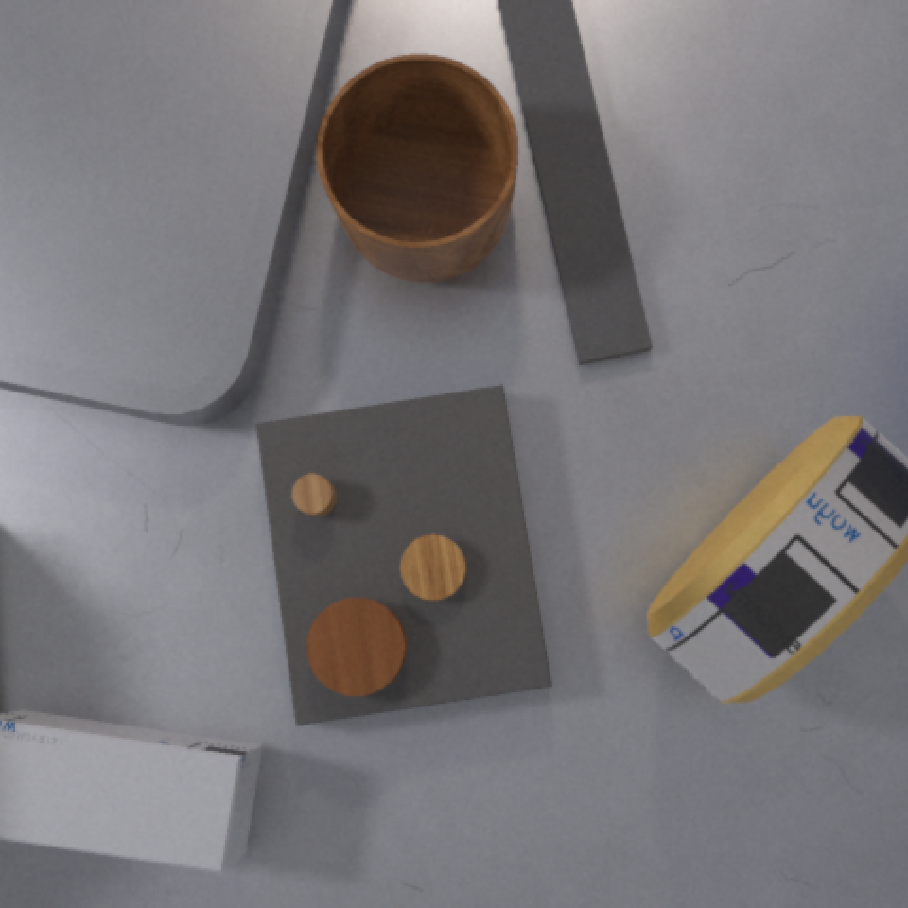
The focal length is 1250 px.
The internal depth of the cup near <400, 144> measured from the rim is 4.1 cm.
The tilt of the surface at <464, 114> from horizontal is 87 degrees.
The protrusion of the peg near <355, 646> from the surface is 0.9 cm.
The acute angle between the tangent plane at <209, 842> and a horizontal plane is 0 degrees.
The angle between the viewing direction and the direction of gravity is 8 degrees.
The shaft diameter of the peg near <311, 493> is 1.2 cm.
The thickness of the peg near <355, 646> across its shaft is 2.9 cm.
